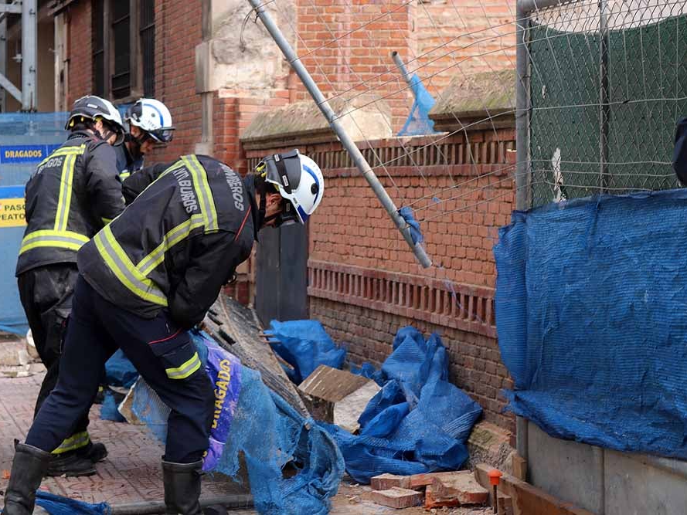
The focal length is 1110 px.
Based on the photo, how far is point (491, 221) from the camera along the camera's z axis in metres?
6.83

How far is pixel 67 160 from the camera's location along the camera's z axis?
678 cm

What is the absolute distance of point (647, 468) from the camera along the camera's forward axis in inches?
188

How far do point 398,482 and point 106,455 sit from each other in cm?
190

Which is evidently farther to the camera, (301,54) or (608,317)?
(301,54)

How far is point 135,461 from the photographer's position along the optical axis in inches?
274

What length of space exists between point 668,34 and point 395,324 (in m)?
3.81

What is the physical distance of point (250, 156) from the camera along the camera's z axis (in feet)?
36.1

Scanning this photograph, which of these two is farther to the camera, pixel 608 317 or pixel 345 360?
pixel 345 360

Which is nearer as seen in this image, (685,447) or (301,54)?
(685,447)

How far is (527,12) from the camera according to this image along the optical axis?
5.63 metres

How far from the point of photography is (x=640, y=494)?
191 inches

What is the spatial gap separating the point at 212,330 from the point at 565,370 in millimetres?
3004

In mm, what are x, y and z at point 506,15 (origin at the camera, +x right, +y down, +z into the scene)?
(1760, -2619, 12056)

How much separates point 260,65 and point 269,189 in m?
6.41

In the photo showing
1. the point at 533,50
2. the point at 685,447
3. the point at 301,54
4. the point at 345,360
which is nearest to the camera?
the point at 685,447

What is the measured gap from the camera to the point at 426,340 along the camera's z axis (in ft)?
25.0

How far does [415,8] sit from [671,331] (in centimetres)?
779

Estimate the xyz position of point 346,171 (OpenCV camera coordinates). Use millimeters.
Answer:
(25, -683, 8876)

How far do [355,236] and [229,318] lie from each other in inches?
47.0

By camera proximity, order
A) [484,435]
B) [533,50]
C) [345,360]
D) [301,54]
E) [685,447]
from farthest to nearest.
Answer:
[301,54]
[345,360]
[484,435]
[533,50]
[685,447]

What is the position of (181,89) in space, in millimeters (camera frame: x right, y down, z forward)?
(-1829, -1899, 12601)

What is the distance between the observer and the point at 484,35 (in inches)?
476
